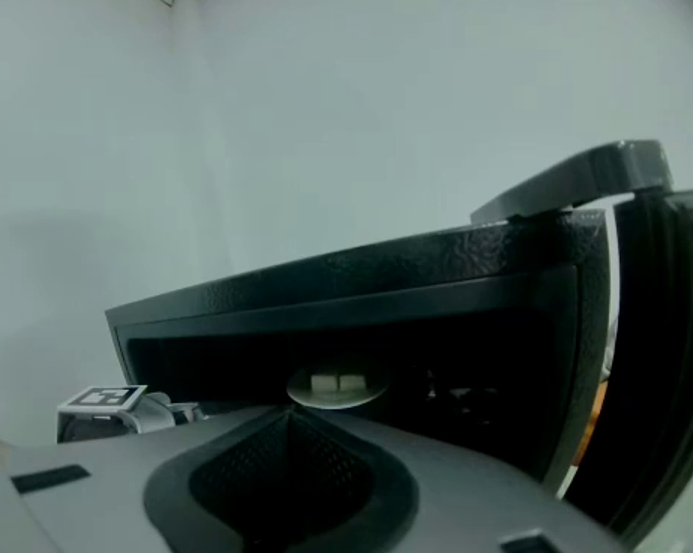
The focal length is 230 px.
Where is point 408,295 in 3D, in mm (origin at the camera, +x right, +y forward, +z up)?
(24, 87, -7)

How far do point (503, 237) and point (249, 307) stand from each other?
11.0cm

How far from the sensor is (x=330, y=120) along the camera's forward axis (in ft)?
1.728

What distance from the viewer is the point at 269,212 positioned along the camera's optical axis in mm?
583

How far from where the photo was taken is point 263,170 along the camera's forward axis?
575 mm

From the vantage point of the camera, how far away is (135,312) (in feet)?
0.434

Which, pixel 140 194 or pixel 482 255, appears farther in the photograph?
pixel 140 194

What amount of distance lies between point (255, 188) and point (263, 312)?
1.939 ft

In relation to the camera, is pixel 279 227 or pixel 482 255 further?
pixel 279 227

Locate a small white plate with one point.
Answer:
(335, 390)

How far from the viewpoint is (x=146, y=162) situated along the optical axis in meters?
0.477

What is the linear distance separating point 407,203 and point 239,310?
490 millimetres

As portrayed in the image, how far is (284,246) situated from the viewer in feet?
1.917

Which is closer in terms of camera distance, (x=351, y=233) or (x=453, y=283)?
(x=453, y=283)

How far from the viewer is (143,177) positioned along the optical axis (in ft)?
1.535

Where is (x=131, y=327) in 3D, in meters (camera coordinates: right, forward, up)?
(-0.183, 0.137, -0.042)

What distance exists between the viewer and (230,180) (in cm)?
59.8

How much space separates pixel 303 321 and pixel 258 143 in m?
0.659
